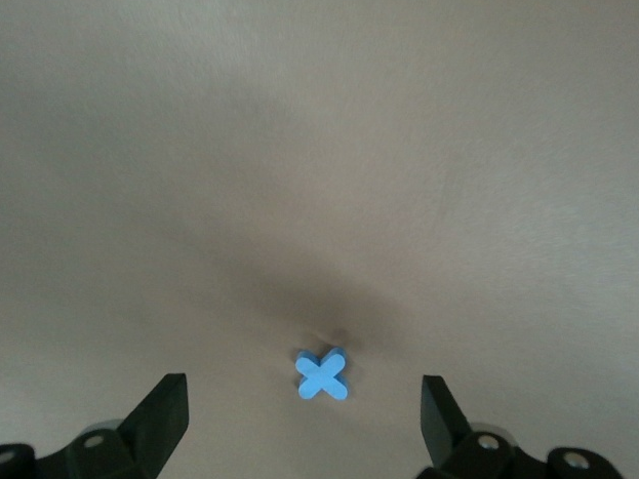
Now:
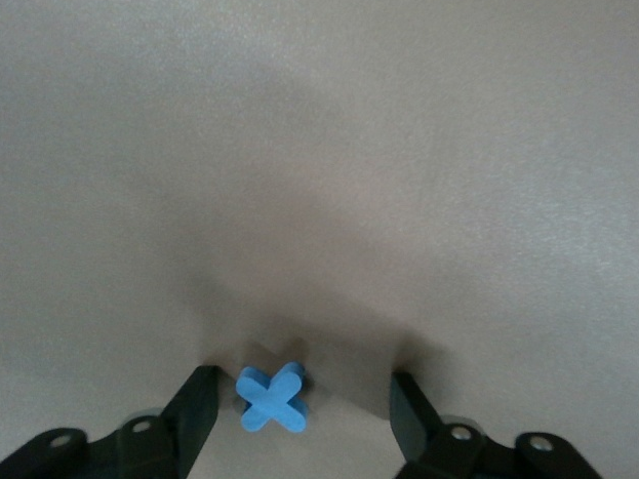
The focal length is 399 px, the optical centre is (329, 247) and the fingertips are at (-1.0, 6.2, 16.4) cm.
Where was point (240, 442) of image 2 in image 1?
[297, 407]
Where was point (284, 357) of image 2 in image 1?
[332, 342]
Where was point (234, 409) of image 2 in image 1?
[293, 382]
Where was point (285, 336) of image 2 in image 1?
[332, 328]
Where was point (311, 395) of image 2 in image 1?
[352, 372]
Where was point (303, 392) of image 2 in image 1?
[346, 369]
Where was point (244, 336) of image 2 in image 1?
[300, 328]
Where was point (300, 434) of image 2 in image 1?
[343, 401]
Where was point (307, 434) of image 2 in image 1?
[349, 401]
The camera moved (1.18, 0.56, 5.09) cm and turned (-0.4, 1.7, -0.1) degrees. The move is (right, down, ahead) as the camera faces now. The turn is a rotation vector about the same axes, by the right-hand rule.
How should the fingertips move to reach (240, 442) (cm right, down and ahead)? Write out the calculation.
Same point in image 1: (297, 407)
Lens distortion: small
Without the rotation = (297, 407) rotated by (0.4, -1.7, 0.1) degrees = (285, 404)
Disparity in x = 285 − 240 = 45 px
Pixels from centre = 285 − 329 = -44 px
Depth = (focal length × move right − pixels from centre × move ahead) / disparity = (399 × 1.18 − (-44) × 5.09) / 45 = (470.82 − (-223.96)) / 45 = 694.78 / 45 = 15.4 cm
Right of the camera = (x − centre x) × depth / focal length = (240 − 329) × 15.4 / 399 = -3.4 cm
Down from the camera = (y − centre y) × depth / focal length = (442 − 247) × 15.4 / 399 = 7.5 cm
From the fingertips = (right, down, depth) − fingertips = (-3.4, 7.5, 15.4) − (-1.0, 6.2, 16.4) = (-2.4, 1.3, -1.0) cm
Between the fingers? maybe
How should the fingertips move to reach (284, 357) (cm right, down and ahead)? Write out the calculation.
Same point in image 1: (332, 342)
Lens distortion: small
Without the rotation = (332, 342) rotated by (0.4, -1.7, 0.1) degrees = (320, 339)
Disparity in x = 320 − 284 = 36 px
Pixels from centre = 320 − 329 = -9 px
Depth = (focal length × move right − pixels from centre × move ahead) / disparity = (399 × 1.18 − (-9) × 5.09) / 36 = (470.82 − (-45.81)) / 36 = 516.63 / 36 = 14.4 cm
Right of the camera = (x − centre x) × depth / focal length = (284 − 329) × 14.4 / 399 = -1.6 cm
Down from the camera = (y − centre y) × depth / focal length = (357 − 247) × 14.4 / 399 = 4.0 cm
From the fingertips = (right, down, depth) − fingertips = (-1.6, 4.0, 14.4) − (-1.0, 6.2, 16.4) = (-0.6, -2.2, -2.0) cm
Between the fingers? no
